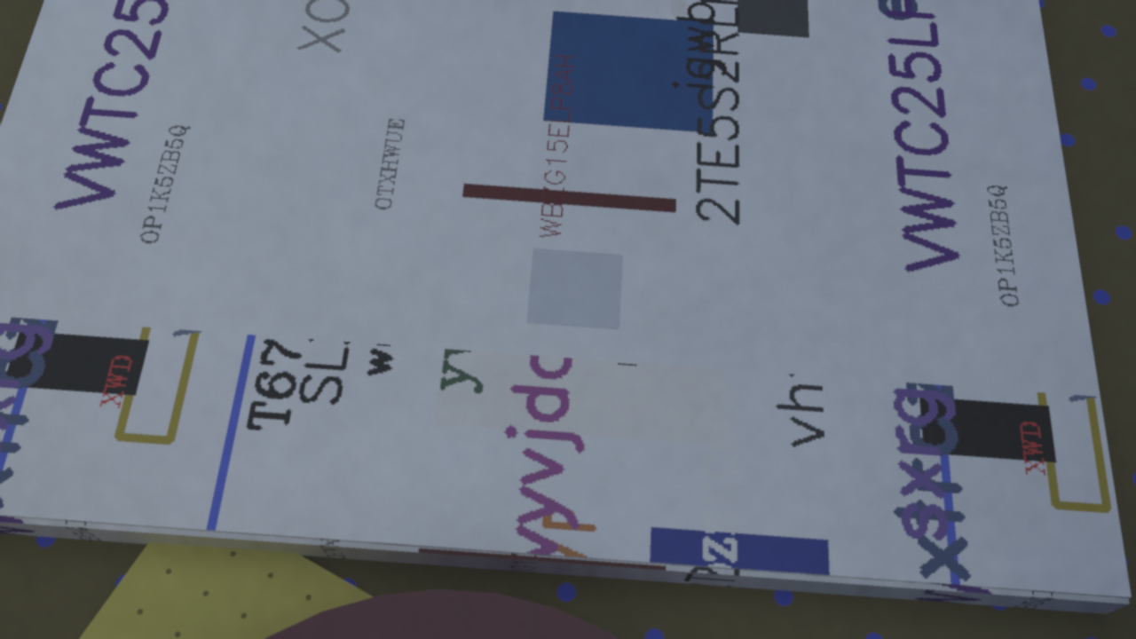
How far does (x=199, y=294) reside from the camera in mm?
217

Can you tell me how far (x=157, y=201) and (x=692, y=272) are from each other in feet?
0.357

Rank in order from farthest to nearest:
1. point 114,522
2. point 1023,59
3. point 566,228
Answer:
point 1023,59 > point 566,228 > point 114,522

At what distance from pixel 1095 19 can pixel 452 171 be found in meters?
0.160

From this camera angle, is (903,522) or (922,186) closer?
(903,522)

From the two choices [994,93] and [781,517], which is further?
[994,93]

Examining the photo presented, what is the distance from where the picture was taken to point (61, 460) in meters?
0.202

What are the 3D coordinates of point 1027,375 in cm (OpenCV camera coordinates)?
(8.8, 1.1, 21.6)

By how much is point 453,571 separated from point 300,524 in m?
0.029

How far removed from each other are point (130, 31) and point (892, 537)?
0.622ft

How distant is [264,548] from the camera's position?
0.203 metres

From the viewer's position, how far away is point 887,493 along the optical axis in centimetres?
20.4

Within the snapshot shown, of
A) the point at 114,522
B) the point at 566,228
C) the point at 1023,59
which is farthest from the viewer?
the point at 1023,59

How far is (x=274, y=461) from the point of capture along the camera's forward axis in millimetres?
203

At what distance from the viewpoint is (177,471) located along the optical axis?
0.662 feet

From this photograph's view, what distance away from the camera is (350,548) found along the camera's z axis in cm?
19.8

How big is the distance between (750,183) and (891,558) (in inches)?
3.18

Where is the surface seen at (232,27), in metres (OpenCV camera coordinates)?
(-0.074, -0.064, 0.246)

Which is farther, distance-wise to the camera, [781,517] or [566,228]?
[566,228]

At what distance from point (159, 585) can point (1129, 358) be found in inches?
7.64

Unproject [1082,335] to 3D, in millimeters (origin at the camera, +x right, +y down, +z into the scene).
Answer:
(101, 3, 220)

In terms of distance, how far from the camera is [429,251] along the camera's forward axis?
0.223 m

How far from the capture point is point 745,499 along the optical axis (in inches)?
7.99
